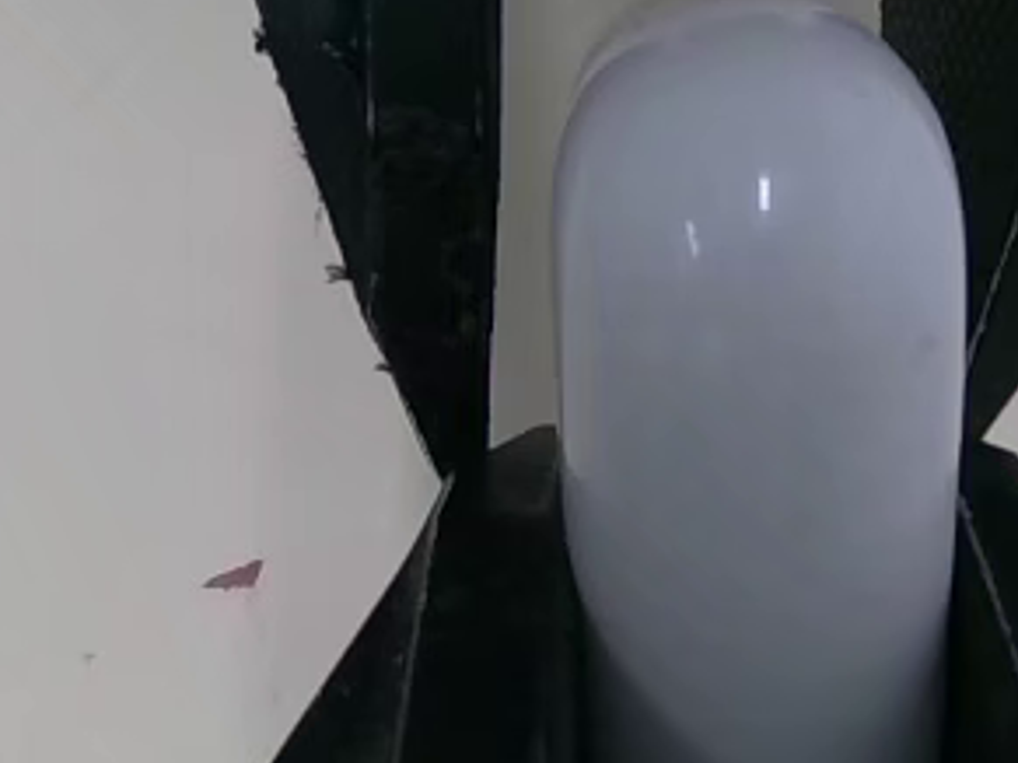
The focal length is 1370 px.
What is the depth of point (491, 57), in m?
0.077
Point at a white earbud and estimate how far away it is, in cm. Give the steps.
Pixel: (760, 236)
Edge pixels: (564, 453), (960, 453)
Size in pixels = 960 - 564 = 396 px
True size: about 2.0 cm
Depth = focal length * true size / size in pixels = 1370 * 2.0 / 396 = 6.9 cm
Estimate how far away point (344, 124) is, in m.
0.077
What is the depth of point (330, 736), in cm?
6.7
